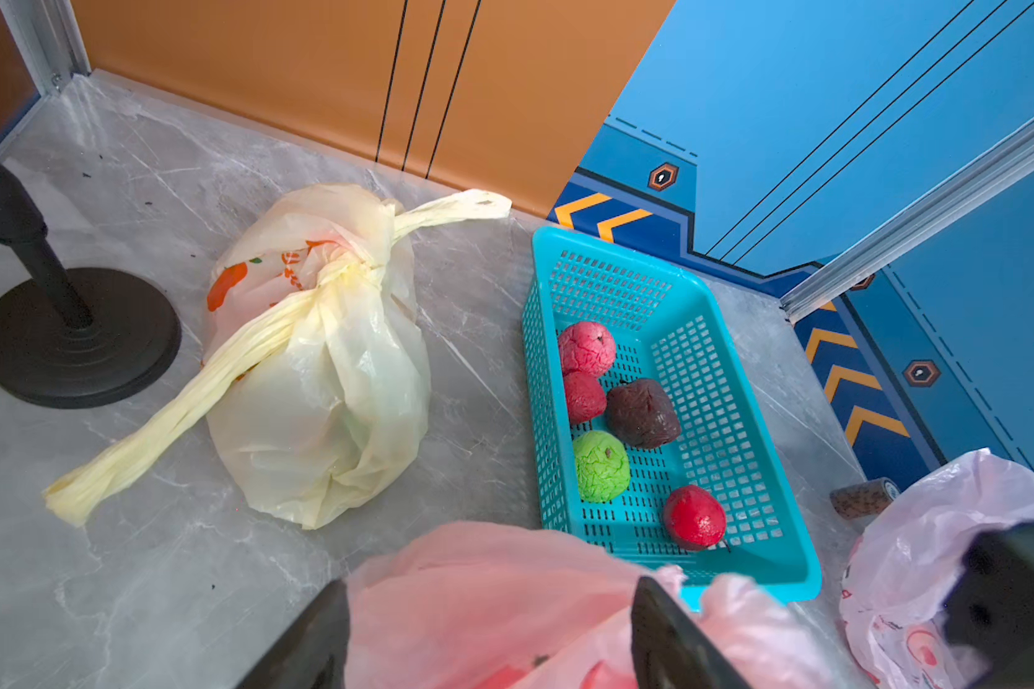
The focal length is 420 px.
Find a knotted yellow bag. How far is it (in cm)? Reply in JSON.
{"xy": [324, 385], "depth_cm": 27.0}
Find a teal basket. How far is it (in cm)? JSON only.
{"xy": [610, 253], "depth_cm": 48.5}
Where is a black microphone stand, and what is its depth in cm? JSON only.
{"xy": [76, 338], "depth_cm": 30.9}
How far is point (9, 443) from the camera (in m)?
0.278
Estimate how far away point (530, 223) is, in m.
0.620
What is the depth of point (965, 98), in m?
0.561
